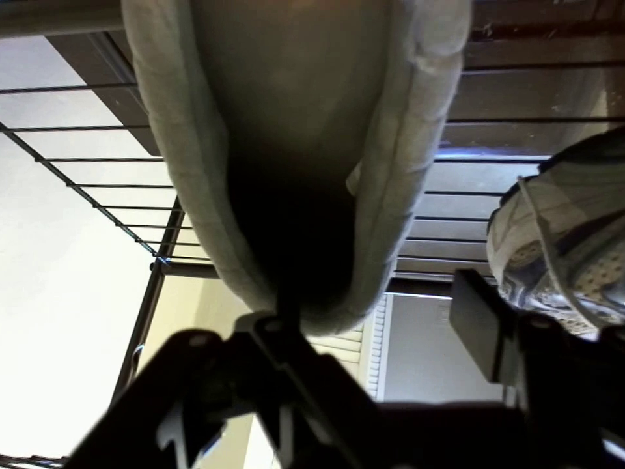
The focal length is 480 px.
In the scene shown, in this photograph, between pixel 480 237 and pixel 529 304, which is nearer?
pixel 529 304

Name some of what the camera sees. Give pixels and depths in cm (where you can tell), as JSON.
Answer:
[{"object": "running shoe", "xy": [620, 260], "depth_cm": 15.8}, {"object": "grey house slipper", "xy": [295, 124]}]

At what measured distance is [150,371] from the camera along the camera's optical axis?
10.2 cm

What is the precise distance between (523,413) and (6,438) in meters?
0.837

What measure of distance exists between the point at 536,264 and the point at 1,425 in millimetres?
784

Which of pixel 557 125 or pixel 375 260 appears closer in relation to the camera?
pixel 375 260

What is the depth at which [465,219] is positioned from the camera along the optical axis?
1.890ft

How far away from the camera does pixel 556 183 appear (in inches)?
8.05

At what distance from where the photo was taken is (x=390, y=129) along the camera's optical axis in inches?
5.19

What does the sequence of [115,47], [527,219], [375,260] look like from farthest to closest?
[115,47], [527,219], [375,260]

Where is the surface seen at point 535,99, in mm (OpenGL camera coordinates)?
(176, 107, -388)

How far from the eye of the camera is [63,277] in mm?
788

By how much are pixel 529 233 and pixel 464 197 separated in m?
0.341

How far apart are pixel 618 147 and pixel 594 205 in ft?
0.074

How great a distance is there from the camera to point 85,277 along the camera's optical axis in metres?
0.837

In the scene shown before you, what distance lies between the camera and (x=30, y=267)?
2.351 ft

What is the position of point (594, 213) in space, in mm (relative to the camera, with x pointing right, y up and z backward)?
(108, 8, -188)

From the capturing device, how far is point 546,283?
21.0cm
